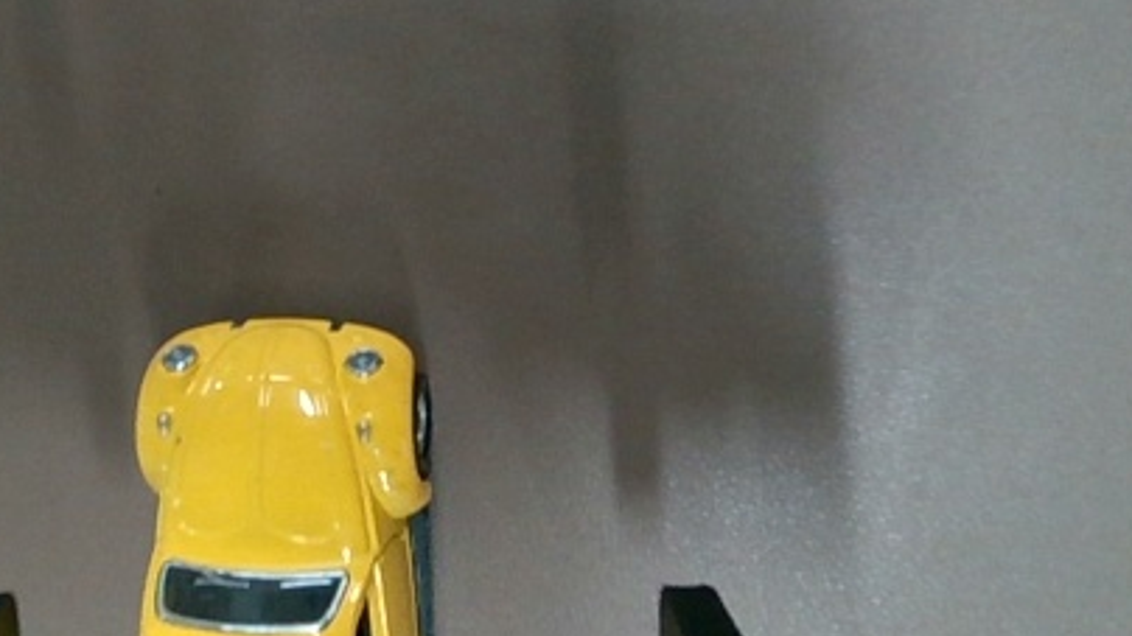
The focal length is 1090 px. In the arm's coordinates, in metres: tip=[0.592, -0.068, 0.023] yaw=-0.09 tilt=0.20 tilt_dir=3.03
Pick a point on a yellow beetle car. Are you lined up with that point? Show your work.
Yellow beetle car: at (278, 614)
Where the gripper would land: (344, 603)
Error right in the picture ≈ -0.005 m
Error up in the picture ≈ 0.005 m
Picture right, in the arm's axes = (cos(yaw), sin(yaw)) = (cos(-0.09), sin(-0.09)) = (0.996, -0.090)
Picture up, in the arm's axes = (-sin(yaw), cos(yaw)) = (0.090, 0.996)
Move = error right × picture right + error up × picture up = -0.005 × (0.996, -0.090) + 0.005 × (0.090, 0.996) = (-0.005, 0.005) m
New position = tip + move = (0.592, -0.068) + (-0.005, 0.005) = (0.587, -0.063) m
Distance to move = √((-0.005)² + 0.005²) = 0.007 m
Lined up (within 0.02 m)? 0.007 < 0.02, so yes
